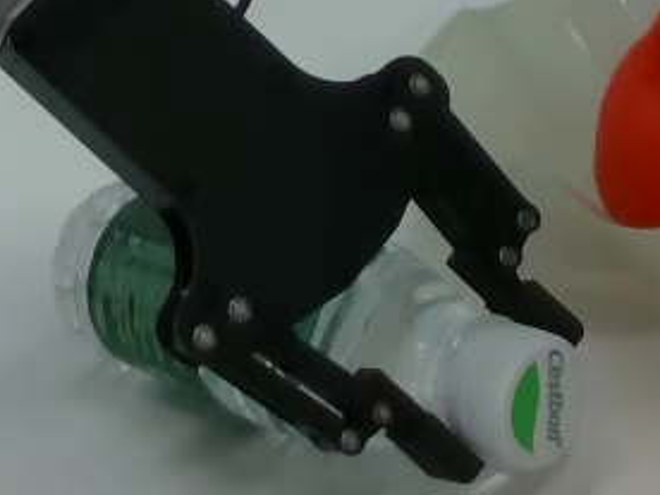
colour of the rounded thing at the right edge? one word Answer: Red
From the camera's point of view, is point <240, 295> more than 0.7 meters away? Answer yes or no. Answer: No
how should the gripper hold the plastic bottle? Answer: Grip it gently around the body so the thin plastic doesn't get crushed.
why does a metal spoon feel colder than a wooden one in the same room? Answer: Metal conducts heat away from your hand faster than wood does.
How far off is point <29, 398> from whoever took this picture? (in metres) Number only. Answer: 0.466
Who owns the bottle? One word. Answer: Unknown
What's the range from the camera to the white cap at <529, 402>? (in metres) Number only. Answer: 0.344
